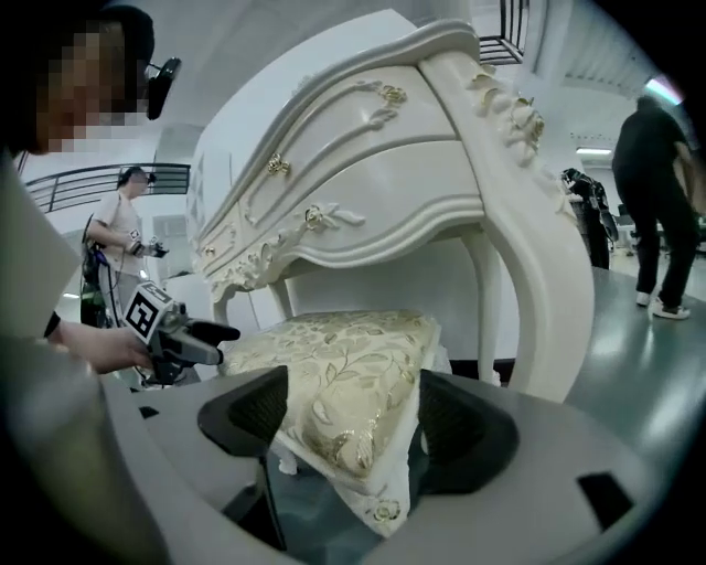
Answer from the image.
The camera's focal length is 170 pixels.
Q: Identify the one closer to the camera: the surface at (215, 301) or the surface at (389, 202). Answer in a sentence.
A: Checking the surface at (215, 301) against the surface at (389, 202), the one with less depth is the surface at (389, 202).
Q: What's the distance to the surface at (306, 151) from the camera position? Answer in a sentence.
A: The surface at (306, 151) lies at roughly 6.5 inches from the camera.
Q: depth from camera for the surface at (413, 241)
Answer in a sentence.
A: The distance from the camera to the surface at (413, 241) is 5.2 inches.
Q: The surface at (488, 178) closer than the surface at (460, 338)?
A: yes
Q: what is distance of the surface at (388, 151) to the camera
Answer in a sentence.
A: The surface at (388, 151) lies at roughly 4.8 inches from the camera.
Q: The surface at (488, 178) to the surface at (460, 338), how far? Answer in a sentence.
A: The segment joining the surface at (488, 178) and the surface at (460, 338) has a length of 23.5 inches.
